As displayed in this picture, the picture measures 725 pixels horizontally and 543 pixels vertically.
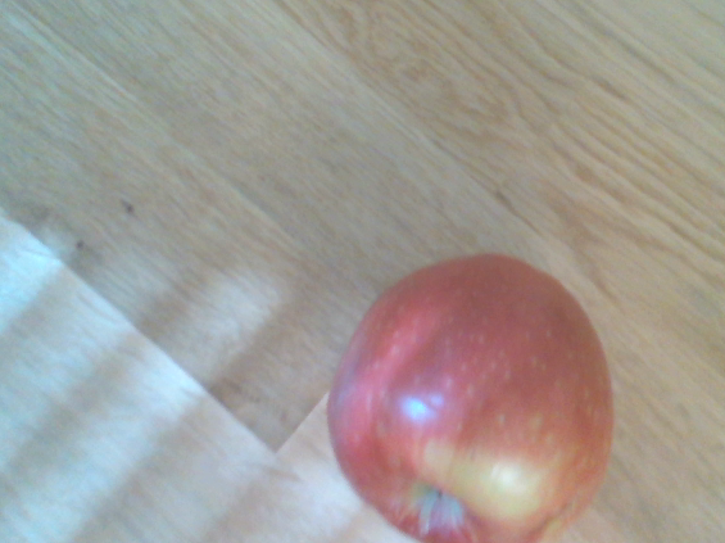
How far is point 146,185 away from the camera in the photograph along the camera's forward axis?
0.246m

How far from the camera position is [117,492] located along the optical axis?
24.4 centimetres

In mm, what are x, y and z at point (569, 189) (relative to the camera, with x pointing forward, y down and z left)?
(247, -26, -65)

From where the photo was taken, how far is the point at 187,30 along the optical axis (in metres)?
0.248

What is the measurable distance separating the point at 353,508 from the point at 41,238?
13.0cm

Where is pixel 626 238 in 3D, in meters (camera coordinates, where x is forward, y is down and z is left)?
(0.246, -0.011, -0.083)

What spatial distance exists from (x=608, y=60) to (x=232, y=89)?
120 millimetres

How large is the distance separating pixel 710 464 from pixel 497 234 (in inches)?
3.80

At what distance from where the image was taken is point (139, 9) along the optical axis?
0.814ft

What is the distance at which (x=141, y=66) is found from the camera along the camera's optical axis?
0.248m

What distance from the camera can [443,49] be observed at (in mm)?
248

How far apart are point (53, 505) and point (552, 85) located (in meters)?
0.204

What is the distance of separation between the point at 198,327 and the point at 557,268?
11.5cm

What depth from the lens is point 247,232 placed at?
0.246m

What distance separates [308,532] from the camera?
245 millimetres

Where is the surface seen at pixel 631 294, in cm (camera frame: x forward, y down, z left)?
(24.6, 0.7, -8.5)

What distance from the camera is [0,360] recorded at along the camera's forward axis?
245mm
